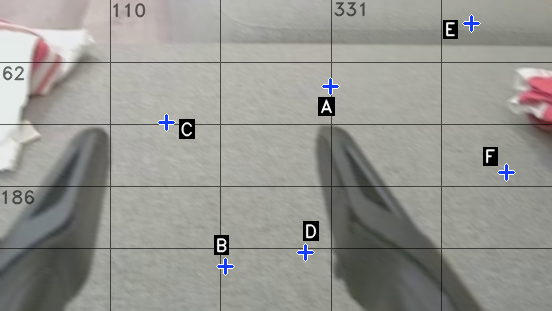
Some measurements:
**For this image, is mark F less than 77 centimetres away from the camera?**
yes

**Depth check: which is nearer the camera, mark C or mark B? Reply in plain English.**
Mark B is the nearer one.

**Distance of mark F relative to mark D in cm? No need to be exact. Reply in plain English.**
Straight line: 14 centimetres.

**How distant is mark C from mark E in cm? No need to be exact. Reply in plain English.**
~52 centimetres

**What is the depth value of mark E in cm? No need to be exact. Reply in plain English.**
70 centimetres or so.

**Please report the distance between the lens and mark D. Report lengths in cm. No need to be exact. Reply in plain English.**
Its depth is about 24 centimetres.

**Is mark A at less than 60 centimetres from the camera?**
yes

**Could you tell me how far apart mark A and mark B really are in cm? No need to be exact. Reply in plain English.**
I'd say 20 centimetres.

